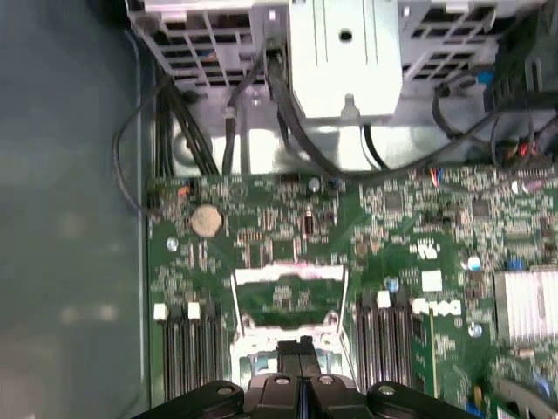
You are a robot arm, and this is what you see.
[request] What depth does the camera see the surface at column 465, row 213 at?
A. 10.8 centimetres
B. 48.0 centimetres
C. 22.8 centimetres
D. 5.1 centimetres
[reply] C
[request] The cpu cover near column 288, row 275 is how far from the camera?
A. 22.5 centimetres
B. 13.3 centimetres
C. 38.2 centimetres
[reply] A
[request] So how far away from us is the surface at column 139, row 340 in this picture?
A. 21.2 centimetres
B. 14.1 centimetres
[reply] A
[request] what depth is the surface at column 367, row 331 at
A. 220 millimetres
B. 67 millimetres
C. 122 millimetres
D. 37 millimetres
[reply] A
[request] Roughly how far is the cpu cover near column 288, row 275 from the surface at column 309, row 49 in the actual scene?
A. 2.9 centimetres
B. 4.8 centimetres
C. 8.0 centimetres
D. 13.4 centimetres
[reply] D
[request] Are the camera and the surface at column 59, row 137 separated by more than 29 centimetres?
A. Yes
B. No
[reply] B
